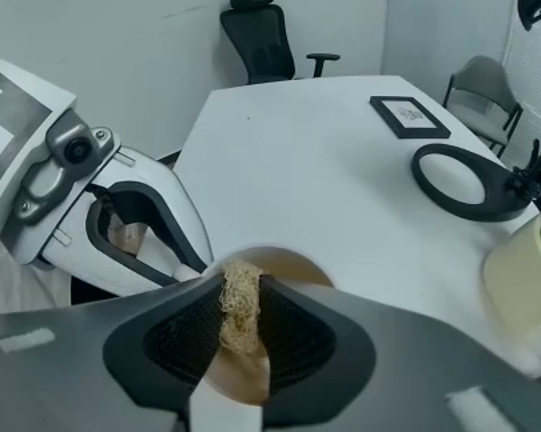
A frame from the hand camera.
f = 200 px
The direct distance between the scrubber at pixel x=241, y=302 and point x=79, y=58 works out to 173.4 cm.
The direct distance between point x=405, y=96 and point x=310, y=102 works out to 25.1 cm.
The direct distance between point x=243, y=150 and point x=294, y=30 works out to 155.9 cm.
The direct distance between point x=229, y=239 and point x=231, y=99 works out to 41.0 cm.
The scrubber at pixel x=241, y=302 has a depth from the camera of 10.8 cm.
